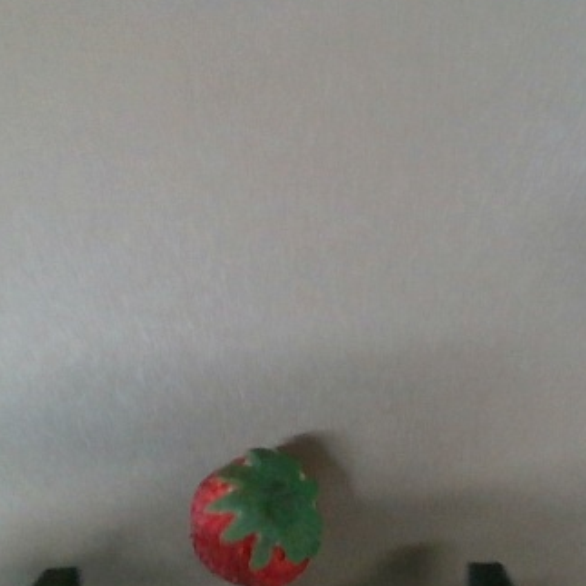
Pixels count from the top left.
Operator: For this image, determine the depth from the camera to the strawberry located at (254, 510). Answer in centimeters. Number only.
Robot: 15.6
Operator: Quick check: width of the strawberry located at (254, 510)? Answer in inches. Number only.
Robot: 1.2
